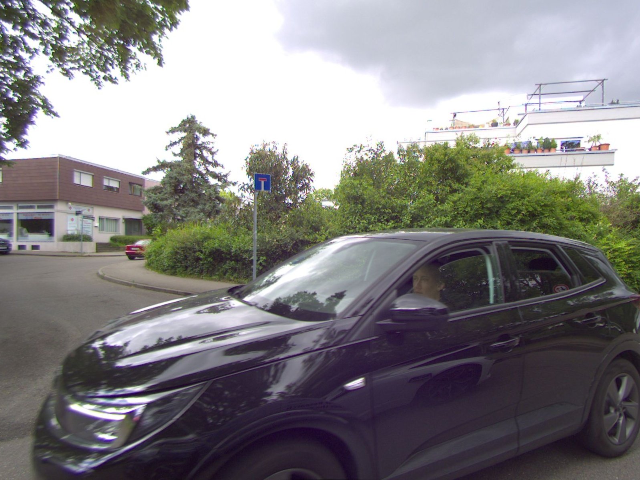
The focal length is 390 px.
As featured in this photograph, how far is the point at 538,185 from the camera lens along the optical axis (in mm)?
10968

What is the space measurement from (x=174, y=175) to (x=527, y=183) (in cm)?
1759

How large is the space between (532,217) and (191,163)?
17.3 metres

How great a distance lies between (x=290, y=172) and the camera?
1377 centimetres

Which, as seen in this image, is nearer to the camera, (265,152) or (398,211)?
(398,211)

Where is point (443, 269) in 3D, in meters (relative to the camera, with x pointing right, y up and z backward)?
(0.71, -0.16, -2.23)

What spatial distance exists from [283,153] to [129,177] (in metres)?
29.5

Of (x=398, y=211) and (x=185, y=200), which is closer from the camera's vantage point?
(x=398, y=211)

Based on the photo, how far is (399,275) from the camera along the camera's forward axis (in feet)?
12.6

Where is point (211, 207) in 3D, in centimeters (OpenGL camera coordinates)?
(-589, 173, -2174)

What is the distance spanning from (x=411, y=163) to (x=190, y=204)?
46.5ft

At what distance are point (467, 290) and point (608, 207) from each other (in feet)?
39.8

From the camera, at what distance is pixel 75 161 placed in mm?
32103

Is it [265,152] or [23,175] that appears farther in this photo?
[23,175]

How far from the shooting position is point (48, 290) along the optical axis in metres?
10.7

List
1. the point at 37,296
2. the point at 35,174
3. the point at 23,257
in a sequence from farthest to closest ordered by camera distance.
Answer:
the point at 35,174 > the point at 23,257 > the point at 37,296

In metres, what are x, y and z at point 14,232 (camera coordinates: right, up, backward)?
(-24.03, 0.56, -31.65)

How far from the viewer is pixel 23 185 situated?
31.1m

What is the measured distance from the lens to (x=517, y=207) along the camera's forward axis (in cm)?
1044

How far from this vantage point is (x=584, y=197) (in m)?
11.8

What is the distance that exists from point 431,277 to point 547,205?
33.1 ft

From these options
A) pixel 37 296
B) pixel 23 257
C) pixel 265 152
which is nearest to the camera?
pixel 37 296

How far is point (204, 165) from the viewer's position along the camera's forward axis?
2337 centimetres
